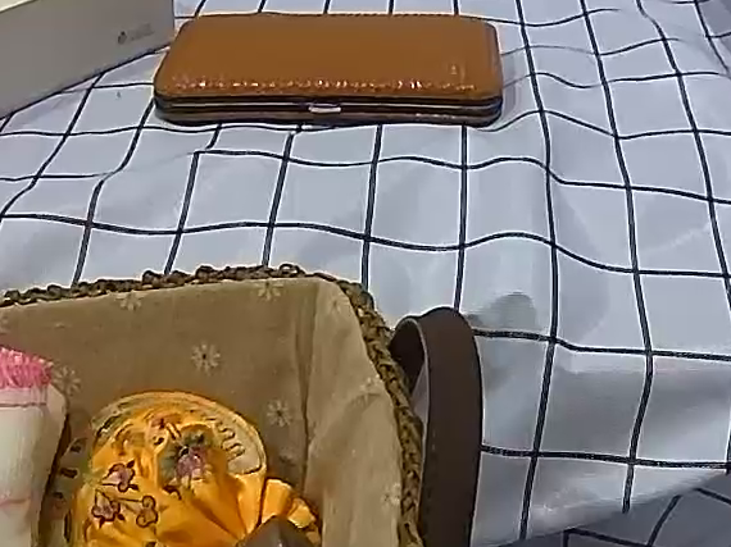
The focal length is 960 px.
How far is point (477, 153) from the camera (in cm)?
36.4
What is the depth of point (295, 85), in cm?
39.0
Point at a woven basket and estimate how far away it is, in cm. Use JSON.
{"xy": [389, 436], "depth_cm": 24.5}
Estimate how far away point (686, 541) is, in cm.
33.1
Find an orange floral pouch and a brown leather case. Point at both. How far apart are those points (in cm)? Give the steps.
Orange floral pouch: at (172, 484), depth ≈ 28.9 cm
Brown leather case: at (332, 68), depth ≈ 40.0 cm
Gap in the image plane ≈ 17.3 cm
Depth gap = 40.0 - 28.9 = 11.1 cm
Distance = √(gap in the image plane² + depth gap²) = √(17.3² + 11.1²) = 20.6 cm
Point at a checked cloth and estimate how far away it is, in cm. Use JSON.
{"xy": [725, 179], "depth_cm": 36.5}
